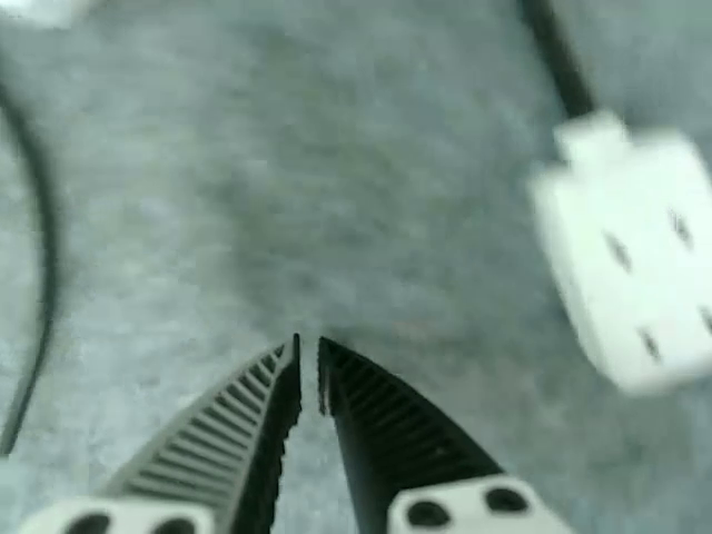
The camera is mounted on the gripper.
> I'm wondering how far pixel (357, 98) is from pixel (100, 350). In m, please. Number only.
0.103
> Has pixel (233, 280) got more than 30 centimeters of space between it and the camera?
no
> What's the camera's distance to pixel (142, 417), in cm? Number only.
14.8
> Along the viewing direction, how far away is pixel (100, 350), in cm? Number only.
14.8
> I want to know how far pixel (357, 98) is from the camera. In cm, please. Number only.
12.8
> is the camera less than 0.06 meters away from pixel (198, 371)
no
